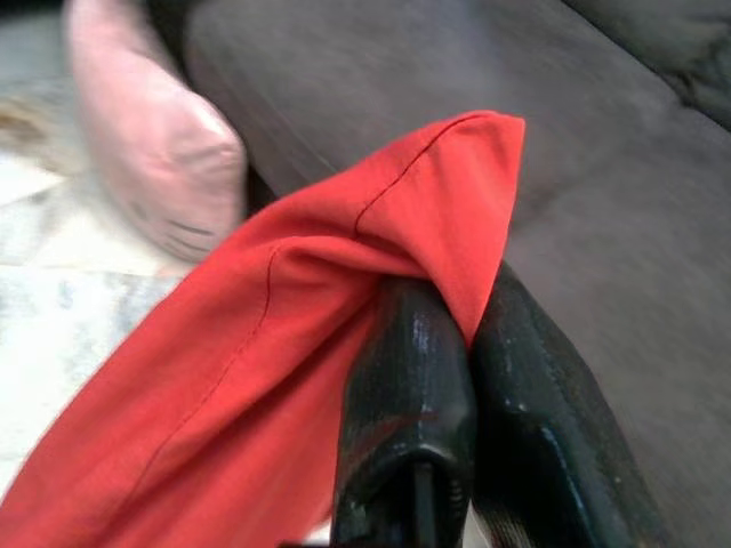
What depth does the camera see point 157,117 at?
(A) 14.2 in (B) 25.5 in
B
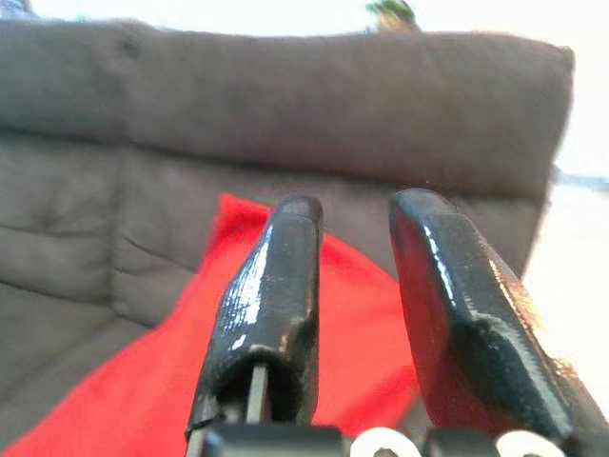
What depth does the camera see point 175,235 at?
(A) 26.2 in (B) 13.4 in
A
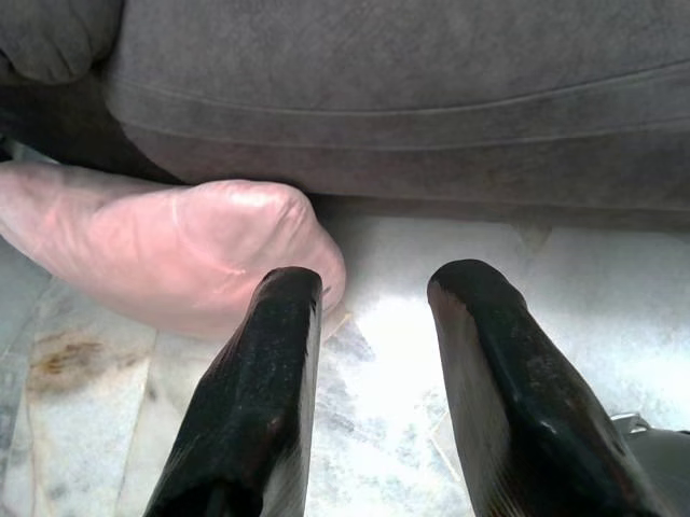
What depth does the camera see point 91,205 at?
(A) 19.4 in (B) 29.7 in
A
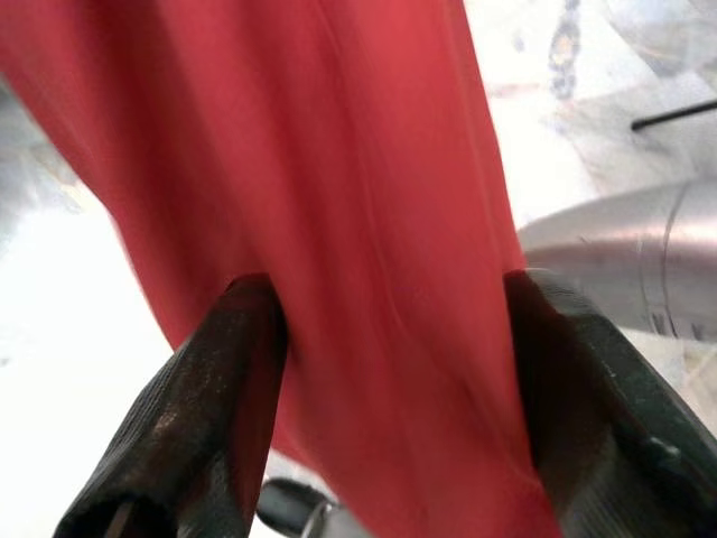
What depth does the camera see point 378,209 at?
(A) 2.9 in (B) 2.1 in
A
